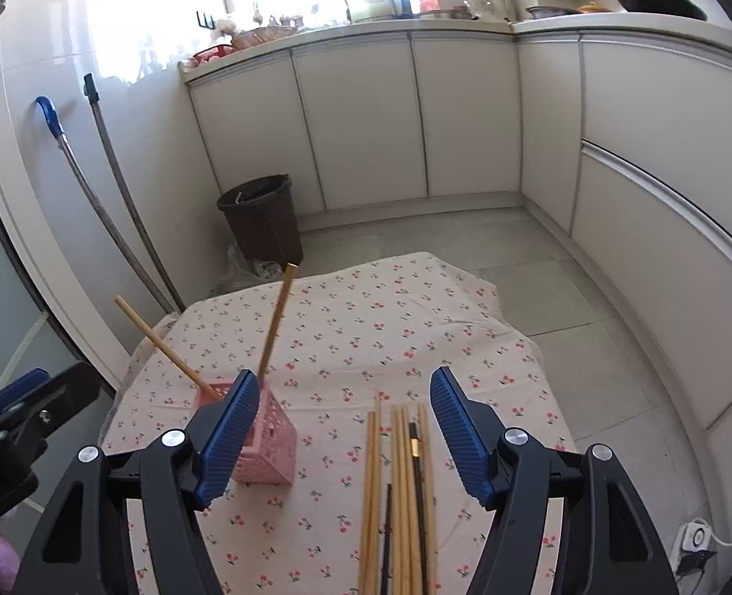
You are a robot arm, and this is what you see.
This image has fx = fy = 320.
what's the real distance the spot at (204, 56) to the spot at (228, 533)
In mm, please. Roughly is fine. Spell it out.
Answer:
One thousand three hundred sixty-nine millimetres
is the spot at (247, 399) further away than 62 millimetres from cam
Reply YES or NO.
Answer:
YES
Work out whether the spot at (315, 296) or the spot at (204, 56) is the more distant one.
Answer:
The spot at (204, 56)
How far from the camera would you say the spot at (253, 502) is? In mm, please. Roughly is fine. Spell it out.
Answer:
Two hundred sixty-two millimetres
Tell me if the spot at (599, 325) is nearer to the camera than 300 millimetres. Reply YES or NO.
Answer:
NO
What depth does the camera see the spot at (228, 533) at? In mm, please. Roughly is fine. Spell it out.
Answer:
Two hundred thirty-two millimetres
